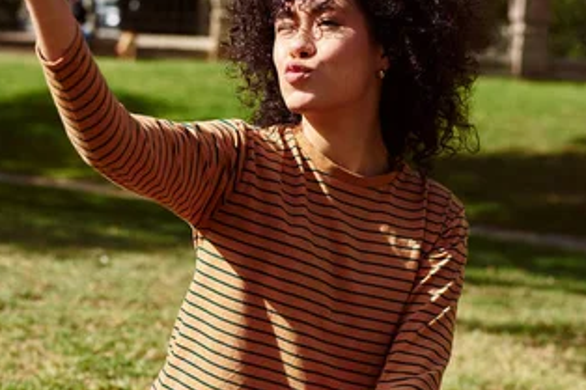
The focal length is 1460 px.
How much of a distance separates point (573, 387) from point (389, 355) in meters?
4.44

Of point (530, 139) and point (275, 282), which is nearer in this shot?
point (275, 282)

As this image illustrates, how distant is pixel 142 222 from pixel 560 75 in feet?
52.2

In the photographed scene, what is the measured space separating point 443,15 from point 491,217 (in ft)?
48.5

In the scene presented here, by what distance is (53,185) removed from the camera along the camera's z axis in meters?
17.5

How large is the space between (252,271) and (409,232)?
0.37m

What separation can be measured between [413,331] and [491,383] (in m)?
4.20

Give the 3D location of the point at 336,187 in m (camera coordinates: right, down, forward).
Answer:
(0.09, -0.02, 3.12)

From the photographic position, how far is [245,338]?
299 cm

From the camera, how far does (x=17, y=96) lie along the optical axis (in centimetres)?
2272

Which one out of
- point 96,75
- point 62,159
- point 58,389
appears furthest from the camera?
point 62,159

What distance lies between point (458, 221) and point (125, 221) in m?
11.1

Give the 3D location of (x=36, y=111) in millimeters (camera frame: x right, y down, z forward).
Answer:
(-3836, -1256, 21849)

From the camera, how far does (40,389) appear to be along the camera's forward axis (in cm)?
587

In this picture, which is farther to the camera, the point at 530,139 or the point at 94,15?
the point at 94,15

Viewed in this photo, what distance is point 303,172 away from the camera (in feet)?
10.2

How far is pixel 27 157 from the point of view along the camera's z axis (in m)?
19.5

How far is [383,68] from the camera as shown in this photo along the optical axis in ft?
10.5

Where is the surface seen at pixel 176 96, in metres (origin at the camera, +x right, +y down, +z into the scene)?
(-1.85, -1.57, 23.13)

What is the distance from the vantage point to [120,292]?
9.07 meters

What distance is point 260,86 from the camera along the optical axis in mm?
3402

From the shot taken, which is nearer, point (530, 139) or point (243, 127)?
point (243, 127)

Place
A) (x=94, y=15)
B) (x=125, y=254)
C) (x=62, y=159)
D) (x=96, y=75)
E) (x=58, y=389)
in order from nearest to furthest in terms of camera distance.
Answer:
(x=96, y=75) < (x=58, y=389) < (x=125, y=254) < (x=62, y=159) < (x=94, y=15)
